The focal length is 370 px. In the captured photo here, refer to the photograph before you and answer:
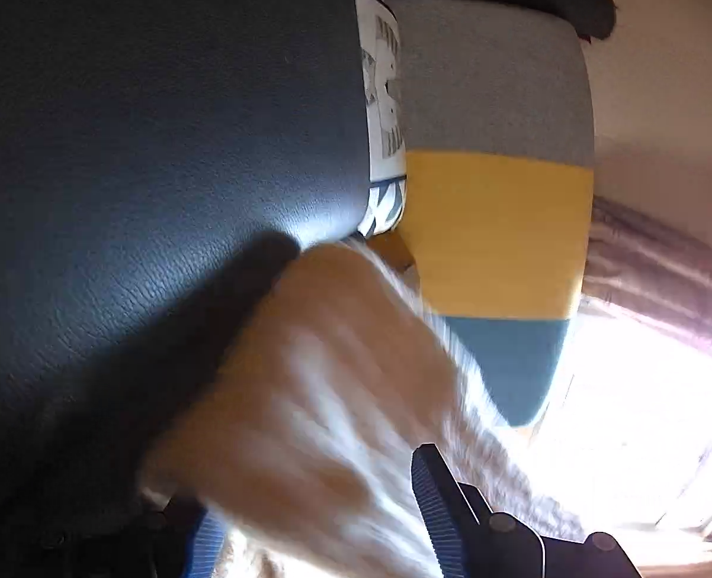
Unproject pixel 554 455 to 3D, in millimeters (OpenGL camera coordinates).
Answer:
(882, -673, -1288)

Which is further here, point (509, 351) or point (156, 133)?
point (509, 351)

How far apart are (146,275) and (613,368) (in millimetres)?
1420

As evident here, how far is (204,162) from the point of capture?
0.121 metres

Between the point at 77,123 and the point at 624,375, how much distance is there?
1.494m

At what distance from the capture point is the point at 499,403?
3.047 ft

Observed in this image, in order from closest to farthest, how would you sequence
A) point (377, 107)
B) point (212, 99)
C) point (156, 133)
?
point (156, 133)
point (212, 99)
point (377, 107)

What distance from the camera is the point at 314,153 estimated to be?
198mm

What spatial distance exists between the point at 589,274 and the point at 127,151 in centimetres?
103.7

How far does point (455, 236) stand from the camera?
2.537 feet

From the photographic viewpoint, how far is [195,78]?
0.360ft

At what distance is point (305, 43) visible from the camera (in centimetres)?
17.6

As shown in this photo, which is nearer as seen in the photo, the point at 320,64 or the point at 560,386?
the point at 320,64

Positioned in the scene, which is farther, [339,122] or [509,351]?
[509,351]

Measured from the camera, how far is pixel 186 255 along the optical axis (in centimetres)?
11.9

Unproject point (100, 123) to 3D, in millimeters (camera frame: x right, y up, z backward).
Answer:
(-71, 52, -78)

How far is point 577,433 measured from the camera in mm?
1214

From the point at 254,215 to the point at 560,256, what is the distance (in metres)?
0.795

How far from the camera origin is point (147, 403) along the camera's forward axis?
0.105 meters

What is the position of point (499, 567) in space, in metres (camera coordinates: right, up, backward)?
(0.032, -0.056, -0.056)

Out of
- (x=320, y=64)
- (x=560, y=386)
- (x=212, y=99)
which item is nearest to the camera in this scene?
(x=212, y=99)

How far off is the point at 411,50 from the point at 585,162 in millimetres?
443

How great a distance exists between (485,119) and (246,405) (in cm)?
75.0
